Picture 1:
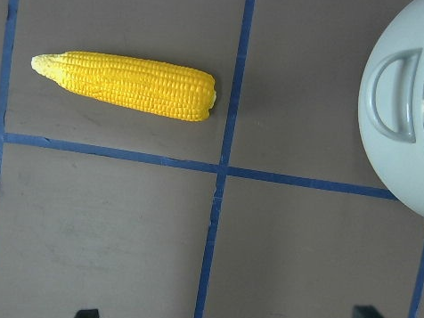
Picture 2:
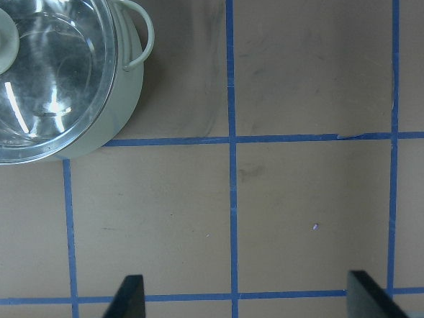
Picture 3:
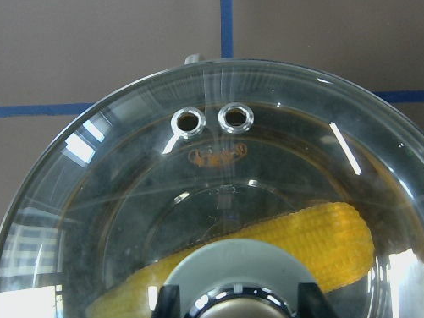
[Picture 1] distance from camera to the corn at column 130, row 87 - 38.7 centimetres
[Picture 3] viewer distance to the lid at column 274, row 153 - 24.1 centimetres
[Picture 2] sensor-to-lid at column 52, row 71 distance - 40.8 centimetres
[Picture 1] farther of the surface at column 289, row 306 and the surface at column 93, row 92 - The surface at column 289, row 306
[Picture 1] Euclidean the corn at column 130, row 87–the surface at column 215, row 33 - 11.1 centimetres
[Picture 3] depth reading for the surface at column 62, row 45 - 34.3 centimetres
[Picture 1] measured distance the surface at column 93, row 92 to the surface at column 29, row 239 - 17.8 centimetres
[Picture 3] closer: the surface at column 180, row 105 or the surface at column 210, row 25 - The surface at column 180, row 105
